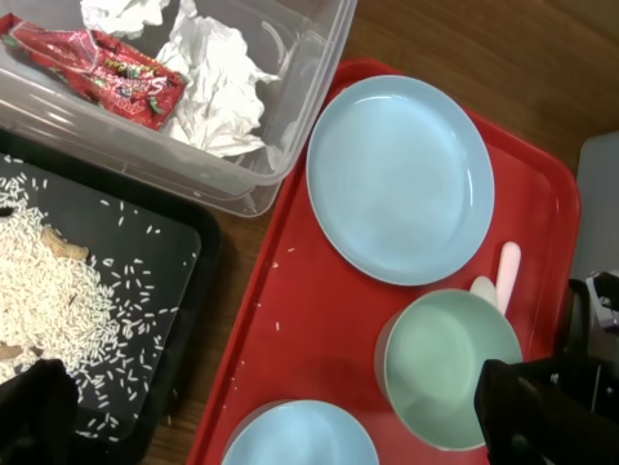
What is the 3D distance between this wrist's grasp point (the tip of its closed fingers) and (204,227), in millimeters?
227

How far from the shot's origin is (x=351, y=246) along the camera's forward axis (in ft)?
1.191

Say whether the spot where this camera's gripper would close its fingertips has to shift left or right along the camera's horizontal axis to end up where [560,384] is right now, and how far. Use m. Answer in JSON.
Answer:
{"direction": "right", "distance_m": 0.174}

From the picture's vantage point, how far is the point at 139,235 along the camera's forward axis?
30.5 centimetres

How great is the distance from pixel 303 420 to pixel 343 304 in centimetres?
9.7

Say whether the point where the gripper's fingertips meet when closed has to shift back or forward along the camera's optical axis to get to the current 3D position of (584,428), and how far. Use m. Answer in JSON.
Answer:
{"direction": "back", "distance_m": 0.027}

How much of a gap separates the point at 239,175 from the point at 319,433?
0.207m

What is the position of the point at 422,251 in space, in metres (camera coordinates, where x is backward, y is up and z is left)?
(-0.388, -0.017, -0.101)

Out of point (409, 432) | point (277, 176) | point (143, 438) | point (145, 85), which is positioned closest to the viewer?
point (277, 176)

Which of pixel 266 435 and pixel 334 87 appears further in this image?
pixel 334 87

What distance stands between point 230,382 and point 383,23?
1.168 feet

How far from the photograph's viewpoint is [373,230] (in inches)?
14.70

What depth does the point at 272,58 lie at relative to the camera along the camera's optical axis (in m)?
0.355

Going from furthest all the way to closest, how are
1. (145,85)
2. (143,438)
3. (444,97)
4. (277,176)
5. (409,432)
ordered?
(444,97)
(409,432)
(145,85)
(143,438)
(277,176)

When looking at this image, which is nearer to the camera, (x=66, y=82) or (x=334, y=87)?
(x=66, y=82)

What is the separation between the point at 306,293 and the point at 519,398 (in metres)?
0.268

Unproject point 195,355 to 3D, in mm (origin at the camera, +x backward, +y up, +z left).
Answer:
(-310, -93, 87)

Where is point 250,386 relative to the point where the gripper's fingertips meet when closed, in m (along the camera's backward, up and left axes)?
(-0.226, -0.085, 0.037)

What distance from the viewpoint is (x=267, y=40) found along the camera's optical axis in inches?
13.99

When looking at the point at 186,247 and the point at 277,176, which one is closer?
the point at 277,176

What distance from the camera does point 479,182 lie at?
1.324 ft

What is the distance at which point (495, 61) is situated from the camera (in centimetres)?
45.5

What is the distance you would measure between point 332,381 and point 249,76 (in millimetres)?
256

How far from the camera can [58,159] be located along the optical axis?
28.0cm

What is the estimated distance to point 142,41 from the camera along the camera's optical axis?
12.08 inches

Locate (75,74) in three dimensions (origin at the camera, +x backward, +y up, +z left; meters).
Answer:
(-0.284, 0.112, 0.166)

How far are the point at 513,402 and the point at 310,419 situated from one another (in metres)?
0.255
